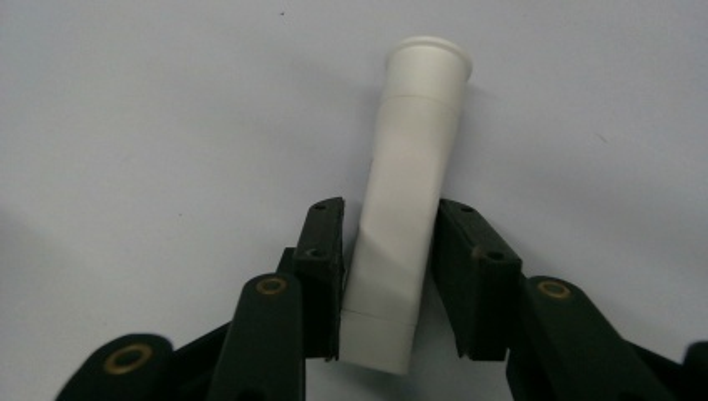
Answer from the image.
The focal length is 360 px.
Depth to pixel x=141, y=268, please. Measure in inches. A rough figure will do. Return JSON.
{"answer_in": 5}
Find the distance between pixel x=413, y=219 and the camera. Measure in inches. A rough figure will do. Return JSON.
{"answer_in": 3}
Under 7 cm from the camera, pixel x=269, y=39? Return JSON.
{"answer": false}
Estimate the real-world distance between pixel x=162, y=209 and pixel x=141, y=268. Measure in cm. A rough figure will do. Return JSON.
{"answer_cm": 2}
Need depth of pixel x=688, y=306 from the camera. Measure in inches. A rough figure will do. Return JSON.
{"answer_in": 4}
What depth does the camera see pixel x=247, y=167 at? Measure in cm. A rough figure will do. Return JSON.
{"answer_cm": 12}
